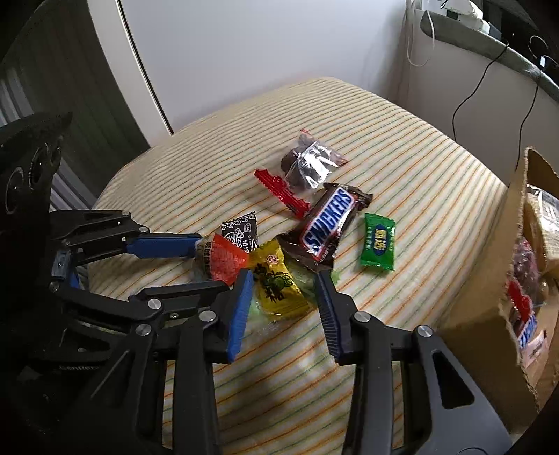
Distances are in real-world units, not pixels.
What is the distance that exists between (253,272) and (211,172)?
0.124 m

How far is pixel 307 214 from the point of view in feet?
0.483

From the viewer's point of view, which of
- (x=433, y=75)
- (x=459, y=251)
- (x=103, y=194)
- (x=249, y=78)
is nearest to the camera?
(x=459, y=251)

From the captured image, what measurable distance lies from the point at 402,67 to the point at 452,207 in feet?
1.732

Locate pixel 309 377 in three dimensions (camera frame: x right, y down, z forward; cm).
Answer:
(1.6, 8.9, 9.9)

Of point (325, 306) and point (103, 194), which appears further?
point (103, 194)

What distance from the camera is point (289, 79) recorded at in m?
0.330

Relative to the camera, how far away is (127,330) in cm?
6.9

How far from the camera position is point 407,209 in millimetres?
155

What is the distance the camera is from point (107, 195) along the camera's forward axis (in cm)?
21.2

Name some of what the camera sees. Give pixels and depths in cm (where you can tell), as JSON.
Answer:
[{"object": "green candy", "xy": [379, 243], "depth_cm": 13.7}, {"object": "red packet", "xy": [279, 192], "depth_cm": 16.0}, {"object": "cardboard box", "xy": [489, 332]}, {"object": "yellow candy", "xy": [276, 283], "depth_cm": 12.0}, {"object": "black-and-white candy", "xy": [241, 231], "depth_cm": 14.9}]

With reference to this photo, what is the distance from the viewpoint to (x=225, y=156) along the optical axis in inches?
8.49

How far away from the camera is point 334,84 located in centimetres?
29.7

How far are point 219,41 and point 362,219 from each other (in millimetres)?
306

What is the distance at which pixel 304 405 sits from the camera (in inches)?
3.49

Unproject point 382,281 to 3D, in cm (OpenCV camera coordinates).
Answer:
(6.6, 4.0, 12.7)

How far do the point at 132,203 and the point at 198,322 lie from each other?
0.192 meters

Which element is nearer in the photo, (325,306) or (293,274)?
(325,306)
